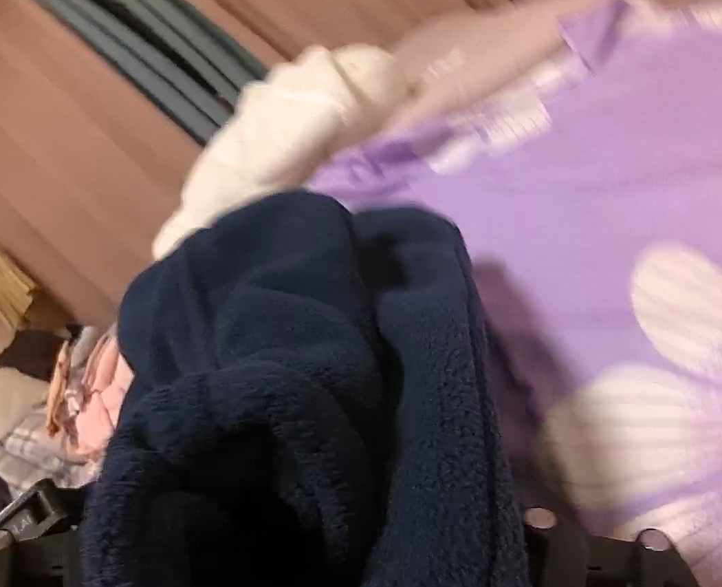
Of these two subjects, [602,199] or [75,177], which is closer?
[602,199]

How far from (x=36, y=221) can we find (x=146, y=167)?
607 millimetres

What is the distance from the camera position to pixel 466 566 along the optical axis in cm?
6.1

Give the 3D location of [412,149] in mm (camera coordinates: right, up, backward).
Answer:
(69, 186, -525)

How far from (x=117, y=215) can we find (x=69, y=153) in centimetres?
32.9

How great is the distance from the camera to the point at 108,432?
2.330ft

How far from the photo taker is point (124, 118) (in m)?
1.25

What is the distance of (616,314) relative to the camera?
18.7 cm

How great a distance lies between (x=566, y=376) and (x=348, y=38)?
1309 millimetres

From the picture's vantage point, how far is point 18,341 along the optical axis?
131.5 centimetres

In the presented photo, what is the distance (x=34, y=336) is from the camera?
1.37m

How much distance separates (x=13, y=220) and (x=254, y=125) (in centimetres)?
150.5

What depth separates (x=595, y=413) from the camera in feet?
0.52

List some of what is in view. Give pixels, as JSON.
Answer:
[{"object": "bedspread", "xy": [672, 143]}]

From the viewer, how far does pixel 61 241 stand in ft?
4.72

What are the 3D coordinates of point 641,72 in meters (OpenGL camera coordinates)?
(0.278, 0.220, -0.306)

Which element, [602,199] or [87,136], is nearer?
[602,199]

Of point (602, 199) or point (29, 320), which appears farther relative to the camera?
point (29, 320)
